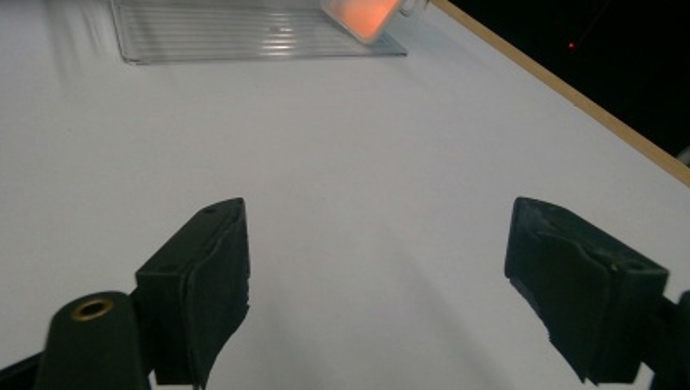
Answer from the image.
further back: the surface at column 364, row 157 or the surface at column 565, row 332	surface at column 364, row 157
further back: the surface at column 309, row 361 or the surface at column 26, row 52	surface at column 26, row 52
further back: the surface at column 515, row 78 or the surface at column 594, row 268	surface at column 515, row 78
